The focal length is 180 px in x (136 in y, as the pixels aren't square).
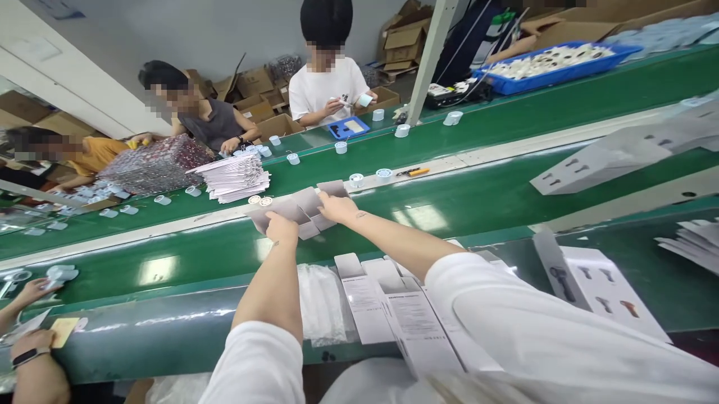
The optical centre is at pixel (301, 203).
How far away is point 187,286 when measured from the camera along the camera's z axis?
2.132ft

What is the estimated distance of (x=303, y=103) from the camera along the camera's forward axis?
1.031 meters

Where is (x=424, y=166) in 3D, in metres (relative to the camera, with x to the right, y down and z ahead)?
(0.484, -0.194, 0.696)

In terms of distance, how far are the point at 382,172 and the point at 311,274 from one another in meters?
0.543

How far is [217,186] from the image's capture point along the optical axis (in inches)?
33.57

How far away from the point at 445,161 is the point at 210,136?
1.362 metres

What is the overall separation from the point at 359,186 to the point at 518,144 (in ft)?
2.000

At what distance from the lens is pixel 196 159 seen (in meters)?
1.025

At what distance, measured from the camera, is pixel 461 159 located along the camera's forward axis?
685 millimetres

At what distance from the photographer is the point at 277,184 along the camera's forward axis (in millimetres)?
979

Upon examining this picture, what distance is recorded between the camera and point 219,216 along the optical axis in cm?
84.2

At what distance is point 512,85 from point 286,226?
1.247 metres

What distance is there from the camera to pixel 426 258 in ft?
0.863

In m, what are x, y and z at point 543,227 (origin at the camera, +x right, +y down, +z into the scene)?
(0.674, 0.089, 0.491)

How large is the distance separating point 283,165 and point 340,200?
0.595 meters

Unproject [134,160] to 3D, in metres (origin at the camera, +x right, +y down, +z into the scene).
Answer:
(-0.895, -0.301, 0.946)

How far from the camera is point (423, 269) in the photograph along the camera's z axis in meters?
0.273
